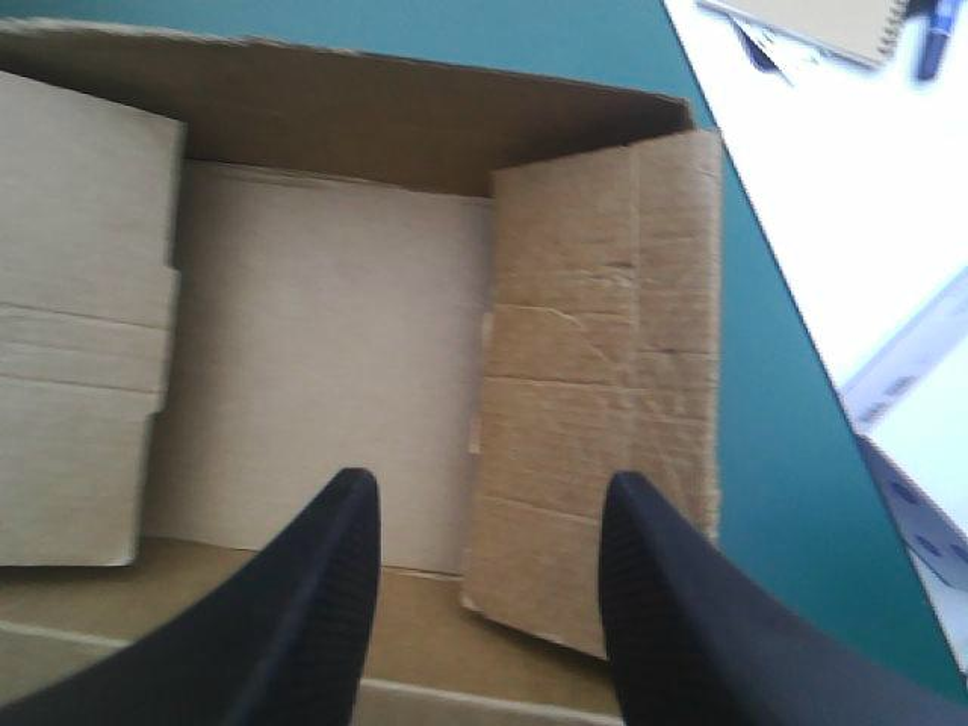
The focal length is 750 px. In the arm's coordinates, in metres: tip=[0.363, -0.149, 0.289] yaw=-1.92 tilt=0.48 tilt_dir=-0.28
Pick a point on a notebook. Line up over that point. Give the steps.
Notebook: at (825, 23)
Going straight down, the gripper lands at: (498, 463)
Error right in the image ~ 0.181 m
Error up in the image ~ 0.243 m
Image right, in the arm's axes = (cos(yaw), sin(yaw)) = (cos(-1.92), sin(-1.92)) = (-0.342, -0.940)
Image up, in the arm's axes = (-sin(yaw), cos(yaw)) = (0.940, -0.342)
Move = error right * image right + error up * image up = 0.181 * (-0.342, -0.940) + 0.243 * (0.940, -0.342) = (0.167, -0.253) m
New position = tip + move = (0.363, -0.149) + (0.167, -0.253) = (0.530, -0.402) m
Length of the move = sqrt(0.167**2 + (-0.253)**2) = 0.303 m
Lined up to begin with (within 0.02 m)? 0.303 >= 0.02, so no
